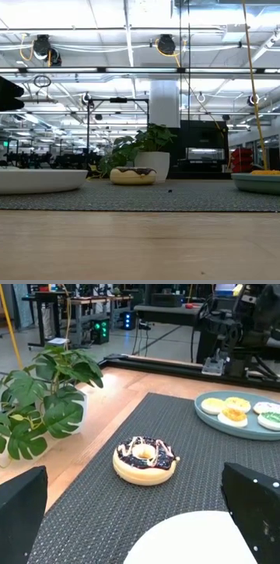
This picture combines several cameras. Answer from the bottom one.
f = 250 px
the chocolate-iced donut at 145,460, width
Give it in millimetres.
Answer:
81 mm.
